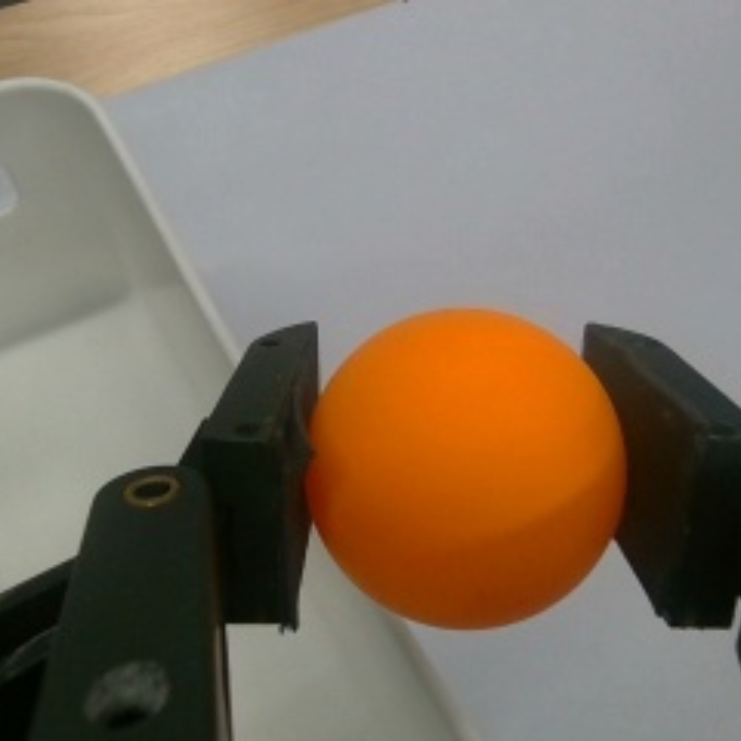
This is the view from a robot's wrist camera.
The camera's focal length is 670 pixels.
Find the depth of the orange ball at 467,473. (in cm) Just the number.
8.1
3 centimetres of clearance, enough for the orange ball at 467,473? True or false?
False.
